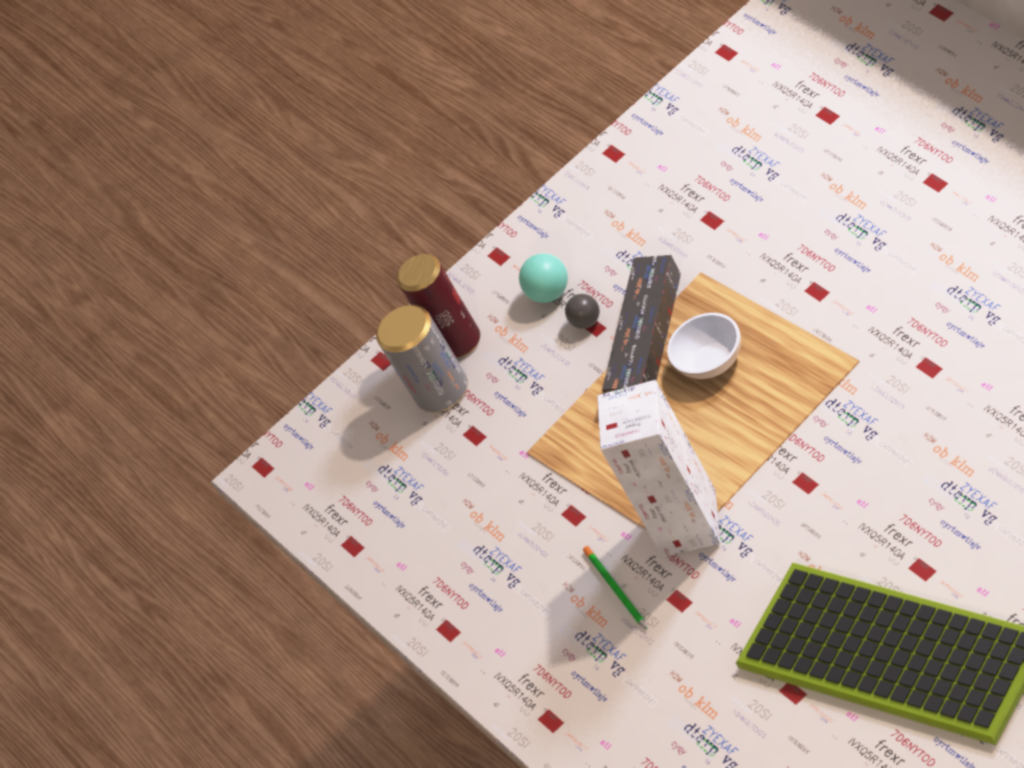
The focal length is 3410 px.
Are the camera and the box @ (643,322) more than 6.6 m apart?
No.
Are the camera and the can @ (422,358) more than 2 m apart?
Yes.
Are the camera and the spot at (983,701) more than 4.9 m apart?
No.
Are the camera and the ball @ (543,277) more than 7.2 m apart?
No.
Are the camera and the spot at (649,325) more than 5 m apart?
No.
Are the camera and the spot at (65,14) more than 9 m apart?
No.
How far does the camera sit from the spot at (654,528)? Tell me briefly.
Maybe 3.58 m.
